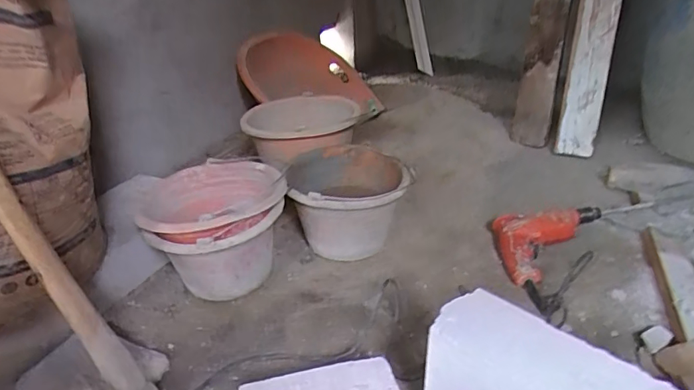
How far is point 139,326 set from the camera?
2.743 ft

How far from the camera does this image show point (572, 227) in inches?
38.12

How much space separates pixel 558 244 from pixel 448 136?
0.436 m

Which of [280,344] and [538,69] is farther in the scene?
[538,69]

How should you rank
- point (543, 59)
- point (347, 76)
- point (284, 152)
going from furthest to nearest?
point (347, 76) > point (543, 59) > point (284, 152)

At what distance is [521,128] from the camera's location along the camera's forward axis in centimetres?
137.7

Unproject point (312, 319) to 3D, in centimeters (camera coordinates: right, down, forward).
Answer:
(-5.9, 21.0, 83.1)

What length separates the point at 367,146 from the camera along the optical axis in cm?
107.1

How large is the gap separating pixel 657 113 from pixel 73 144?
1343mm

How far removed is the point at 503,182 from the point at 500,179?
1.0 cm

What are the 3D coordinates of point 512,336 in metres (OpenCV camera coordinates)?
(0.175, 0.150, 0.521)

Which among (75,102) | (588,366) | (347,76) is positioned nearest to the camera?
(588,366)

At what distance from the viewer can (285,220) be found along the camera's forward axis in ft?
3.514

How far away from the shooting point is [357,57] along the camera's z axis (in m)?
1.852

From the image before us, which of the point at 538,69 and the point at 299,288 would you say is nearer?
the point at 299,288

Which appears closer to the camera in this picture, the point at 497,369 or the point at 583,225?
the point at 497,369

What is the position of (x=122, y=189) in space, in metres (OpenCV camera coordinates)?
(-0.477, -0.012, 1.046)

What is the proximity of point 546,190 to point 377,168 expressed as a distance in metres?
0.482

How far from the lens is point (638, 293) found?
865mm

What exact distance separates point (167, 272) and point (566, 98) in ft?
3.505

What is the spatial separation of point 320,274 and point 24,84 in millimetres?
560

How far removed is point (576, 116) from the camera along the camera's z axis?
1295 millimetres

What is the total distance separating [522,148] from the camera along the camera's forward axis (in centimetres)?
139.7
